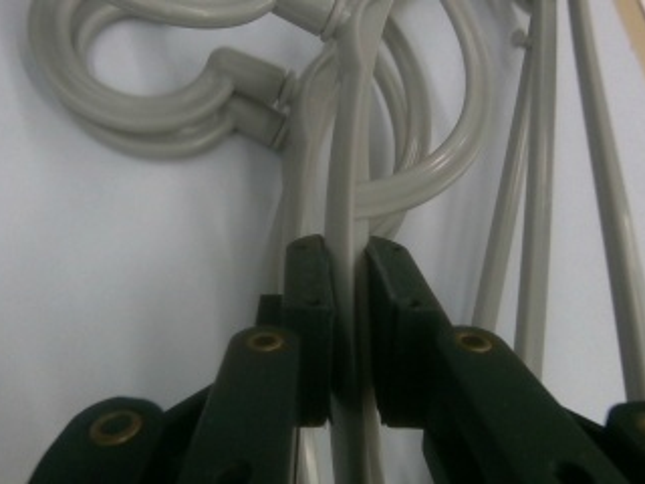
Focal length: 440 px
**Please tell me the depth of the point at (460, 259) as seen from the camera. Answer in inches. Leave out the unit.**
7.6

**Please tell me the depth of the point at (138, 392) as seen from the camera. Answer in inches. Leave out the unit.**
4.9

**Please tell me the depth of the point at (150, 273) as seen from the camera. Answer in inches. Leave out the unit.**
5.2

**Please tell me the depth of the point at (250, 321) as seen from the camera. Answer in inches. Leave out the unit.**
5.6

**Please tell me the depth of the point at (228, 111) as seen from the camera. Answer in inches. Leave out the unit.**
5.7

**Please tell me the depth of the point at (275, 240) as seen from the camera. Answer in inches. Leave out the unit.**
6.0

